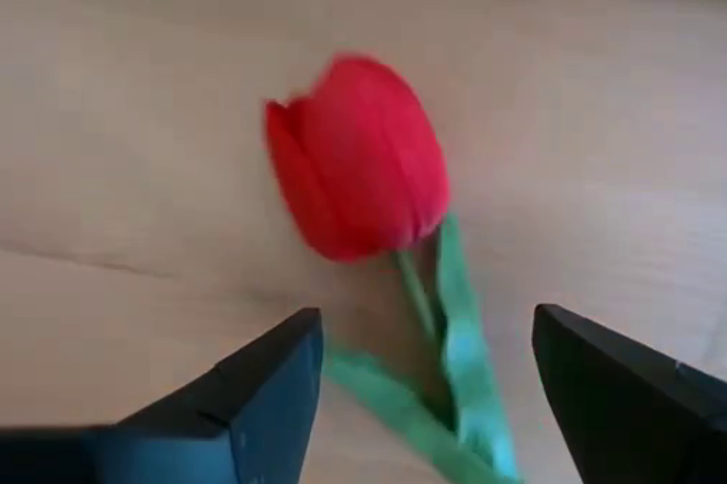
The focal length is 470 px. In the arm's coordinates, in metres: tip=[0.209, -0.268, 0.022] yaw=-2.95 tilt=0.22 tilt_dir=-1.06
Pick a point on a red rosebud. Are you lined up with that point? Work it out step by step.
Red rosebud: pixel (356, 157)
Spot straight below the gripper: (419, 303)
Gap right in the image ≈ -0.015 m
Gap up in the image ≈ 0.040 m
Image right, in the arm's axes = (cos(yaw), sin(yaw)) = (cos(-2.95), sin(-2.95)) = (-0.982, -0.190)
Image up, in the arm's axes = (-sin(yaw), cos(yaw)) = (0.190, -0.982)
Move = gap right × image right + gap up × image up = -0.015 × (-0.982, -0.190) + 0.040 × (0.190, -0.982) = (0.022, -0.036) m
Goal = tip + move = (0.209, -0.268) + (0.022, -0.036) = (0.231, -0.304) m
Length of the move = √(0.022² + (-0.036)²) = 0.042 m
Lined up (within 0.02 m)? 0.042 ≥ 0.02, so no
